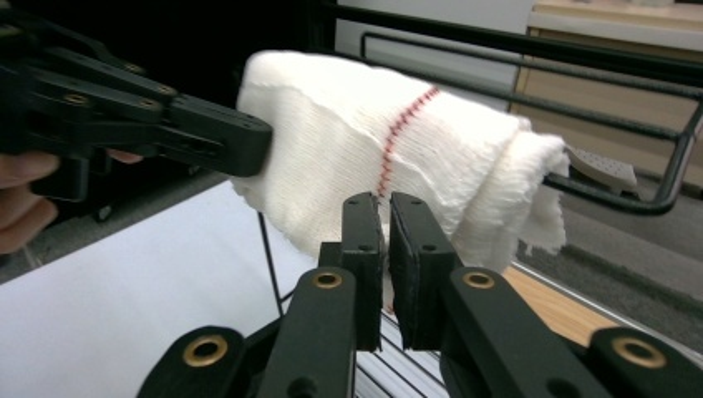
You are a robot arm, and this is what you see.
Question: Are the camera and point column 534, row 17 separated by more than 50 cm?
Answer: Yes

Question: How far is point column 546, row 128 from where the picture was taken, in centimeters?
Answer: Roughly 126.6 cm

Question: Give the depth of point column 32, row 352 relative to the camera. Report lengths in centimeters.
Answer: Roughly 34.2 cm

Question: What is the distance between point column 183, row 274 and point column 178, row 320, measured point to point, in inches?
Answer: Roughly 2.5 in

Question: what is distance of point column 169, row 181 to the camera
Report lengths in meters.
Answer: Roughly 1.667 m

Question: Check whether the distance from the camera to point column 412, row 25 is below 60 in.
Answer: Yes

